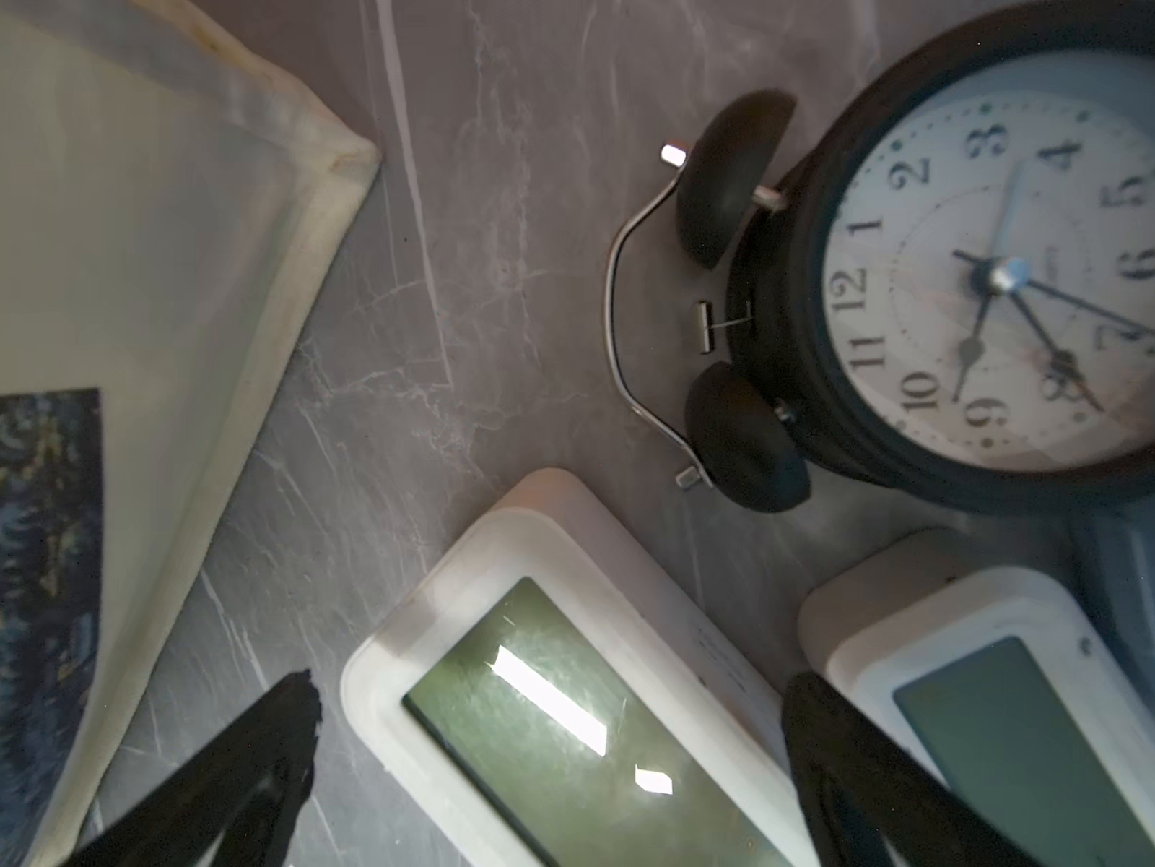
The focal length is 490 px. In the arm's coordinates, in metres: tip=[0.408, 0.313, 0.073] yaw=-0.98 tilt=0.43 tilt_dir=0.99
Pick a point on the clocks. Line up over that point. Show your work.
Clocks: at (546, 677)
Going straight down, the gripper lands at: (562, 672)
Offset right in the image ≈ -0.003 m
Offset up in the image ≈ -0.001 m
Image right, in the arm's axes = (cos(yaw), sin(yaw)) = (cos(-0.98), sin(-0.98)) = (0.557, -0.830)
Image up, in the arm's axes = (-sin(yaw), cos(yaw)) = (0.830, 0.557)
Move = offset right × image right + offset up × image up = -0.003 × (0.557, -0.830) + (-0.001) × (0.830, 0.557) = (-0.003, 0.002) m
Goal = tip + move = (0.408, 0.313) + (-0.003, 0.002) = (0.405, 0.315) m
Length of the move = √((-0.003)² + 0.002²) = 0.004 m
Lined up already (within 0.02 m)? 0.004 < 0.02, so yes
